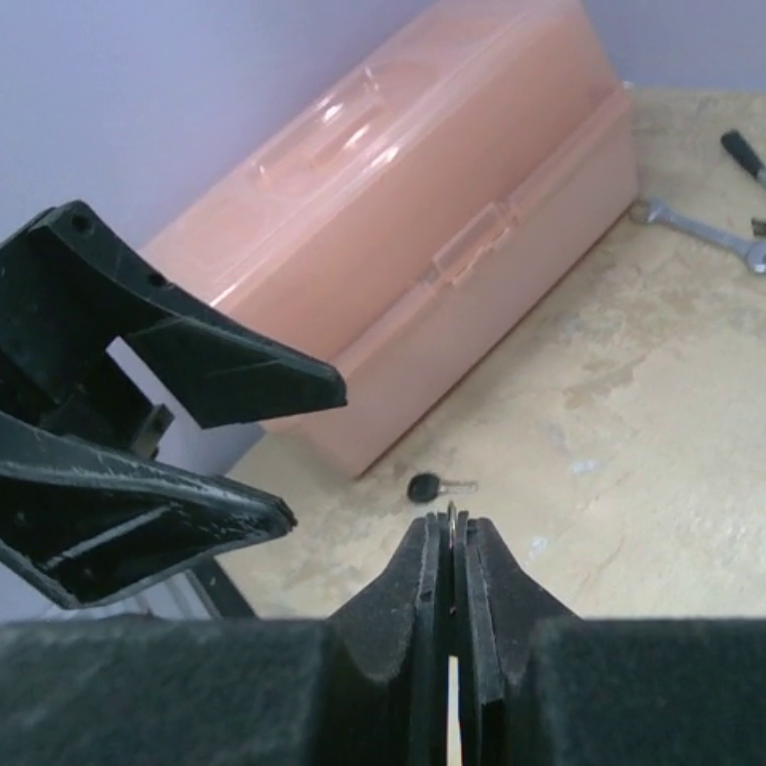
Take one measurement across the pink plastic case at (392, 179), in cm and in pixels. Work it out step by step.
Actual size ≈ 26.1 cm
Edge pixels: (323, 97), (513, 323)
Size in pixels = √((513 - 323)² + (323 - 97)²) = 295 px
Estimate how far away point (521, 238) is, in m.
0.58
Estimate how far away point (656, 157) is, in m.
0.72
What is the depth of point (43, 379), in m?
0.23
